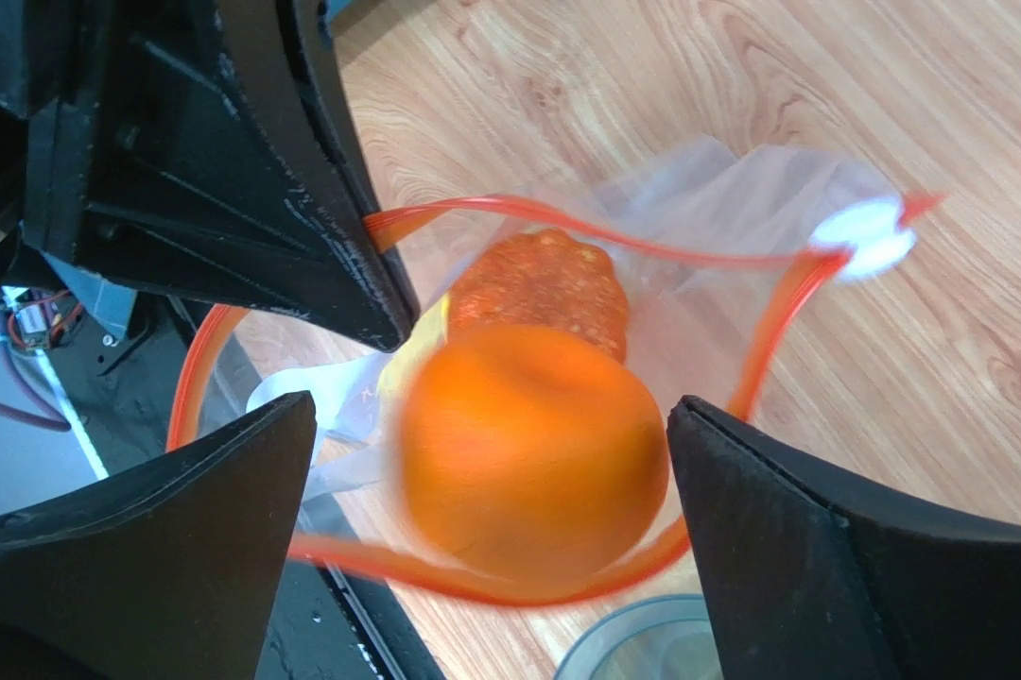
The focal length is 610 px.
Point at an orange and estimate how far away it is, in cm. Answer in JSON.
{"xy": [532, 459], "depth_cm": 13.8}
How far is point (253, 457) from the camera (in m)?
0.11
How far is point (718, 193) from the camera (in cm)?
34.2
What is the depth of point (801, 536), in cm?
8.5
